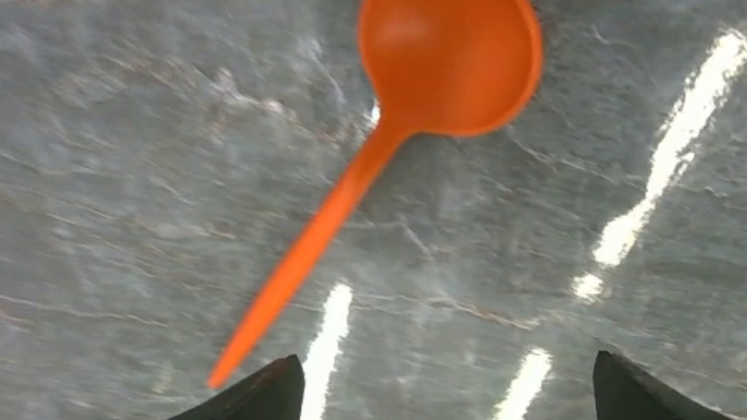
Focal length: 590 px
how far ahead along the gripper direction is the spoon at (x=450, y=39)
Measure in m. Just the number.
0.041
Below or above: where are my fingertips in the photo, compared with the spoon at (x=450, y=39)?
below
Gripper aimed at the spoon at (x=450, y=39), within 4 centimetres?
no
